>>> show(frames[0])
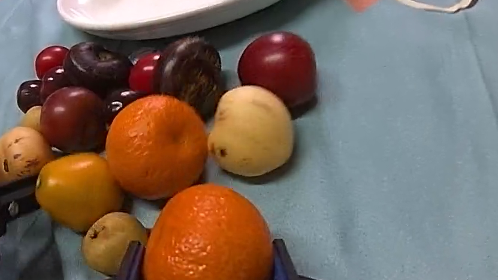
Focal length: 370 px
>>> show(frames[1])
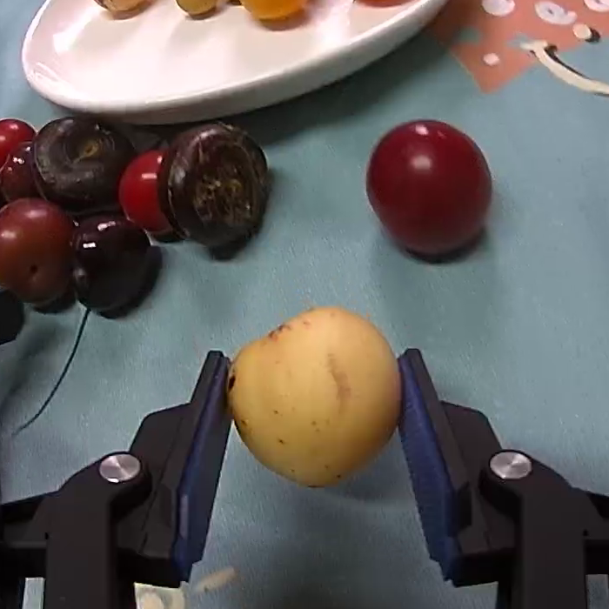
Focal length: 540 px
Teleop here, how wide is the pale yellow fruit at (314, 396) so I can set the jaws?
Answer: 3.6 cm
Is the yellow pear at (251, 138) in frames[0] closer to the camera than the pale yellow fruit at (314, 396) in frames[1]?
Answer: No
